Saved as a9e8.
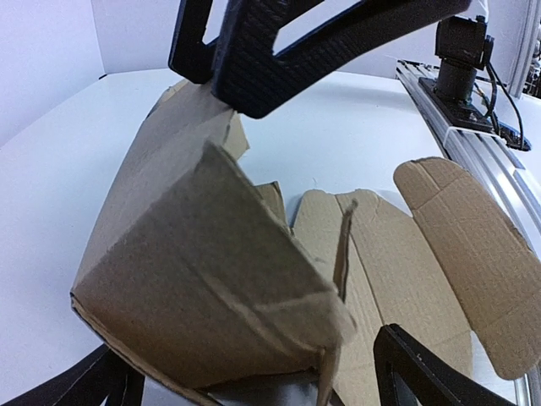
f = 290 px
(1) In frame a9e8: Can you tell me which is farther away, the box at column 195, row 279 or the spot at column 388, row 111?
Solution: spot at column 388, row 111
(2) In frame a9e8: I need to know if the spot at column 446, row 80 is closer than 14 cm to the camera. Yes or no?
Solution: No
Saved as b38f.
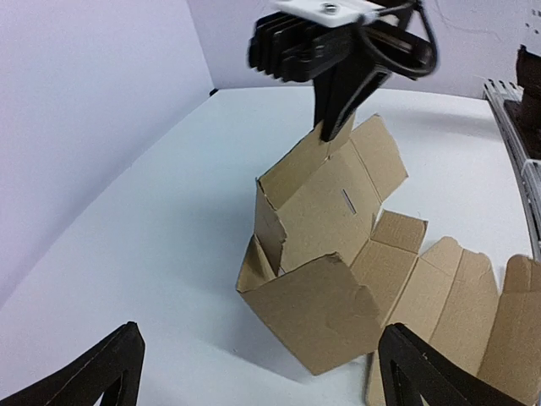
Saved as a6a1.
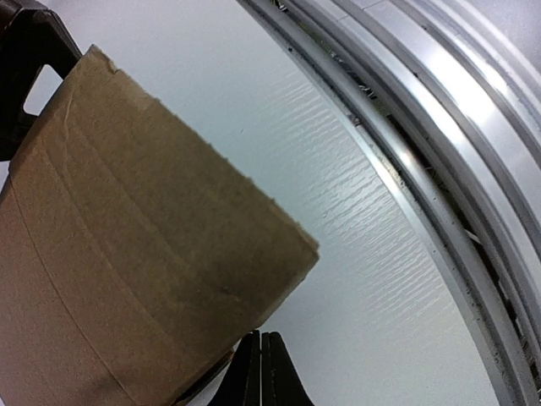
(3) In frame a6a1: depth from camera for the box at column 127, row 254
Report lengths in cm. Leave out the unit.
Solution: 7.1
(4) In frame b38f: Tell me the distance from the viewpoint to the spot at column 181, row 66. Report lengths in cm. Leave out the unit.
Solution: 70.4
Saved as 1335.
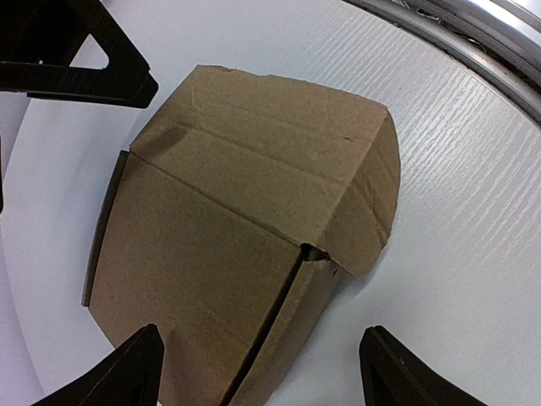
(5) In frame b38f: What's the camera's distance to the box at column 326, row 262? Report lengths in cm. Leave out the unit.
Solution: 14.9
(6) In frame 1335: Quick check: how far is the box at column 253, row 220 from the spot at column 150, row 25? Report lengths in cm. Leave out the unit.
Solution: 27.1
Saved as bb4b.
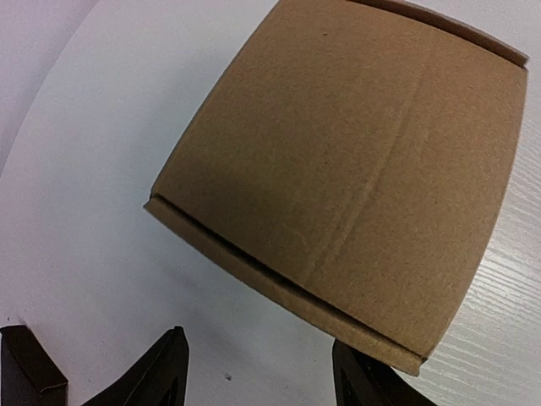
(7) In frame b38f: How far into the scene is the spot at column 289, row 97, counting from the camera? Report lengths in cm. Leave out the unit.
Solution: 64.6
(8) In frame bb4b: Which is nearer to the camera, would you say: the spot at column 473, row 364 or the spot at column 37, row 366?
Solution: spot at column 473, row 364
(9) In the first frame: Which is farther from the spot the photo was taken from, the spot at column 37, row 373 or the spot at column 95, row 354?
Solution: spot at column 37, row 373
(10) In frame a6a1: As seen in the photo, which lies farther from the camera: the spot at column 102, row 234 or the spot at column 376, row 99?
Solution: spot at column 376, row 99
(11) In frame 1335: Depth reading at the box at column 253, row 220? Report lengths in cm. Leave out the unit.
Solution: 9.2
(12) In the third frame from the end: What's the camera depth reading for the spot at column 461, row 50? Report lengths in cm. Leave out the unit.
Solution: 11.6
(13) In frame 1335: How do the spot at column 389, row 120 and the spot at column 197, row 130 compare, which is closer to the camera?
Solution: spot at column 389, row 120
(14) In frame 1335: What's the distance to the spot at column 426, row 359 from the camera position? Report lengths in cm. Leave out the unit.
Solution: 10.9
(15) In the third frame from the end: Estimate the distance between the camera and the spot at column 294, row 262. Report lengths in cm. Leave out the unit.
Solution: 6.6
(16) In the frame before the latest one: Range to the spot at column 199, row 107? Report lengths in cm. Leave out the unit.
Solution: 12.0
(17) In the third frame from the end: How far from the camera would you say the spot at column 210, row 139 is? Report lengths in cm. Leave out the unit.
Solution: 14.8
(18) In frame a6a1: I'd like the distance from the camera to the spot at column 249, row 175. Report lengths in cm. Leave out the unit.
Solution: 13.9
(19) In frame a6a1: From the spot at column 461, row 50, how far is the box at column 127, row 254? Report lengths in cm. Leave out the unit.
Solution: 17.8
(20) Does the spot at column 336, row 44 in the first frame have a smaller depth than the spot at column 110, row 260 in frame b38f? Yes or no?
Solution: Yes
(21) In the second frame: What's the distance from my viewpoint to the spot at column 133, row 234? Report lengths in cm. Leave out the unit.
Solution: 40.4
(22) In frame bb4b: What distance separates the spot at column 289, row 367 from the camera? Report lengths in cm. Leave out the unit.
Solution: 12.6
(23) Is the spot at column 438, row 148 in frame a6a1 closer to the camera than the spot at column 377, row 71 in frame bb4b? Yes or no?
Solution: No
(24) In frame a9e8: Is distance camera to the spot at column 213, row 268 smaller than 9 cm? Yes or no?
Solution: Yes
